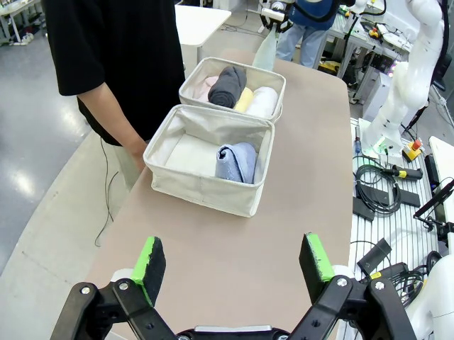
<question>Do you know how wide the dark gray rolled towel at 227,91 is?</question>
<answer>7.9 cm</answer>
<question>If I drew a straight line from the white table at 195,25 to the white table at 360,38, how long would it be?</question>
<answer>145.5 cm</answer>
